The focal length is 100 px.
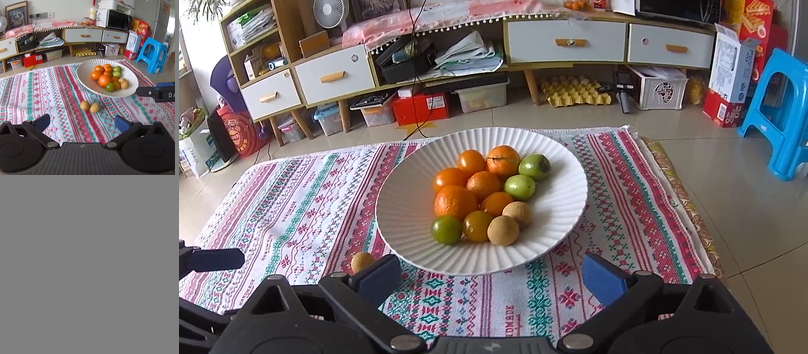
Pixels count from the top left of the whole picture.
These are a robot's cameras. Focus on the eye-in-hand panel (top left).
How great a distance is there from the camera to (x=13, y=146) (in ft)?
0.143

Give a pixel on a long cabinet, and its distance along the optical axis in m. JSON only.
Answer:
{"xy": [82, 35], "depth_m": 1.063}

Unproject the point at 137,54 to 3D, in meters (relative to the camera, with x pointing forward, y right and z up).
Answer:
(1.394, 0.794, 0.531)

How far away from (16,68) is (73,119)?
3.681ft

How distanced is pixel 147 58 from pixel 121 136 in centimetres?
159.1

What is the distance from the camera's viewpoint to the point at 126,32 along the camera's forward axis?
4.113 feet

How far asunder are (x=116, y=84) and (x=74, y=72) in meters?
0.174

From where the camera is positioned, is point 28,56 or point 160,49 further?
point 160,49

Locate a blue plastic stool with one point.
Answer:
(152,55)

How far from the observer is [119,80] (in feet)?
1.049

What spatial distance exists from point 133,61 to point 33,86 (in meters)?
1.462

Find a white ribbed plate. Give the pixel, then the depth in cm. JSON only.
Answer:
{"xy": [85, 67], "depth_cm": 36.1}

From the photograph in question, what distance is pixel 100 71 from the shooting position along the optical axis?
34.1 cm

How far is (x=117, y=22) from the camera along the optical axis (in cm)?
107.6

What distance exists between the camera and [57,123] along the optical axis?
0.706 ft

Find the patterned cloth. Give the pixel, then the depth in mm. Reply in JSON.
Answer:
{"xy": [31, 94], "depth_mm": 276}

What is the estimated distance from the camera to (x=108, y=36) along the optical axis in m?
1.202

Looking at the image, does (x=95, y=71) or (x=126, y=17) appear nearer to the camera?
(x=95, y=71)

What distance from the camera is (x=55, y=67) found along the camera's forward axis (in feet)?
1.242

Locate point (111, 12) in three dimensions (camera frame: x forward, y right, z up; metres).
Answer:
(0.955, 0.311, 0.926)

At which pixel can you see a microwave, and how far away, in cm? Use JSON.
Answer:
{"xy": [117, 19], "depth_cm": 105.4}
